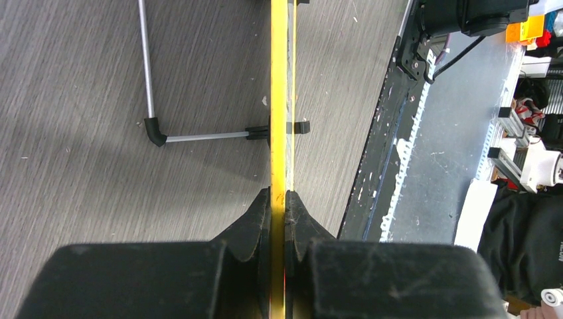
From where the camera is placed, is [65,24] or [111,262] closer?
[111,262]

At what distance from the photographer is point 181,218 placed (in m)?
0.278

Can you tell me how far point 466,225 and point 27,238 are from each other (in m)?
0.828

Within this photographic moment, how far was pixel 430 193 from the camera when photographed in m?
0.586

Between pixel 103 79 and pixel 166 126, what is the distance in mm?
60

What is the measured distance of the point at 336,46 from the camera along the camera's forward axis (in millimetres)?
371

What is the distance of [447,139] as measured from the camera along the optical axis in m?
0.600

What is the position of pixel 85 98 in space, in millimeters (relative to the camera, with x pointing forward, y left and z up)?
(218, 150, 49)

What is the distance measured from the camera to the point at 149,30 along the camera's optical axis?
23.8cm

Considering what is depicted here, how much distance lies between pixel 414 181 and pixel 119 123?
495 mm

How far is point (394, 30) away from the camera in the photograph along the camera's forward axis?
442 mm

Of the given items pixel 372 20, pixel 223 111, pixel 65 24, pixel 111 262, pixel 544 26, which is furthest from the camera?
pixel 544 26

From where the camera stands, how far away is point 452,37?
21.72 inches

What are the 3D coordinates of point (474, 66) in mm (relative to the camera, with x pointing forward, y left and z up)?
(636, -433, 213)

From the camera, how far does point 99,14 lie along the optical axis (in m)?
0.216

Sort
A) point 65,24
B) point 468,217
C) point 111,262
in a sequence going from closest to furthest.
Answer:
1. point 111,262
2. point 65,24
3. point 468,217

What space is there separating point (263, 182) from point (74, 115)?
0.188m

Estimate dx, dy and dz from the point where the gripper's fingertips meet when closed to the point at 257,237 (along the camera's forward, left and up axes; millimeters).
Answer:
(-65, 5, -4)

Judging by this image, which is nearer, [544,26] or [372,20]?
[372,20]

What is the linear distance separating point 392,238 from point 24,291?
0.500 metres

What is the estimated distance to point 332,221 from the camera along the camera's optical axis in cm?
41.5

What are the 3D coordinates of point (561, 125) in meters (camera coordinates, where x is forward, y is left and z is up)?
(2.983, -2.943, 0.372)

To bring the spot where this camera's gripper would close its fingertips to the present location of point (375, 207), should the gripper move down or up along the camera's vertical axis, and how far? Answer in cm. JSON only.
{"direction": "down", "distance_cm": 5.8}

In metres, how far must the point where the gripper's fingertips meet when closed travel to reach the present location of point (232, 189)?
0.166

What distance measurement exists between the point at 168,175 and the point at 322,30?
0.250 m

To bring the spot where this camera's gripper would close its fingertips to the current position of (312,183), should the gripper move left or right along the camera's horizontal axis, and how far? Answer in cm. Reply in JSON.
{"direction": "right", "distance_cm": 4.4}

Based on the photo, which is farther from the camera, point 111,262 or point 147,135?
point 147,135
